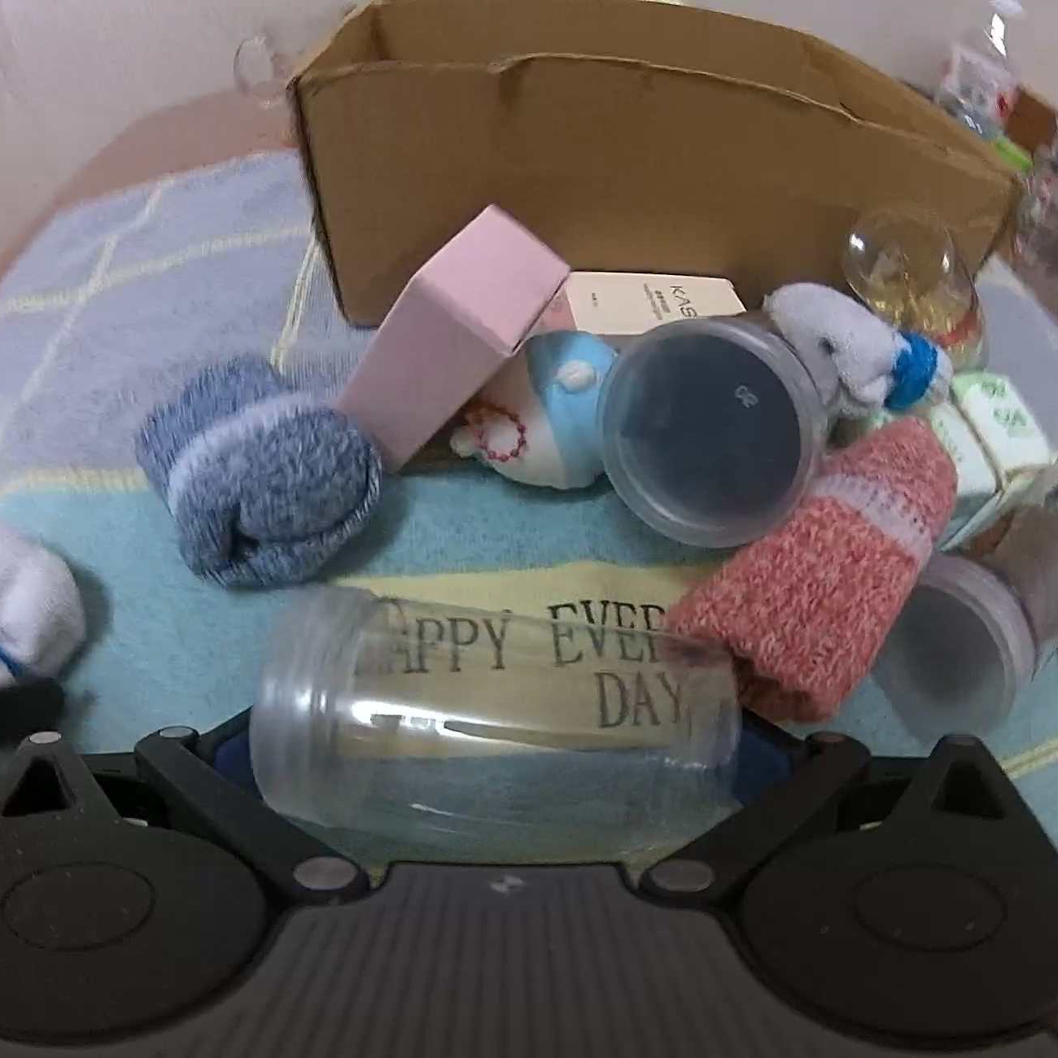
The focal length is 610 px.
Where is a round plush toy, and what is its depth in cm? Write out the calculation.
Pixel: (533, 420)
Edges: (524, 482), (539, 334)
Size in the image = sqrt((539 - 524)**2 + (482 - 334)**2) = 149 px
Actual size ~ 4.1 cm
Depth = focal length * actual size / size in the image = 610 * 4.1 / 149 = 16.8 cm
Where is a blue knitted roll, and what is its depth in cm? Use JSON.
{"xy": [266, 479], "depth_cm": 13.7}
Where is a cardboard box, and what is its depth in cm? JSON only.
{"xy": [650, 137], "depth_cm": 15.3}
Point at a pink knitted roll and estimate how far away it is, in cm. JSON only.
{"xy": [809, 601], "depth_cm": 10.9}
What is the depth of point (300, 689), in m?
0.098
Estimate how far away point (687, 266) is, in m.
0.203
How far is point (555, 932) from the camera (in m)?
0.048
